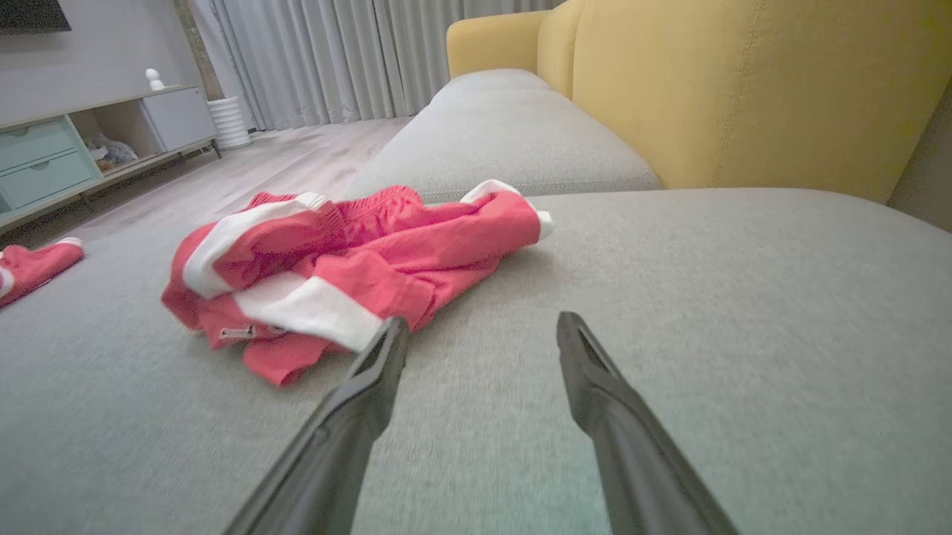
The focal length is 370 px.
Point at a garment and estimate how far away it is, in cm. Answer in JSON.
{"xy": [312, 266], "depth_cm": 22.5}
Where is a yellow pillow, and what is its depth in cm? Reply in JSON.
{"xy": [560, 24], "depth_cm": 157.2}
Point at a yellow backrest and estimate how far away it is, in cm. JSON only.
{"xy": [758, 91], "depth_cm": 46.1}
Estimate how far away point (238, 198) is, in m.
1.859
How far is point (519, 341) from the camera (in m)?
0.216
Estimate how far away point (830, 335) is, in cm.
20.4
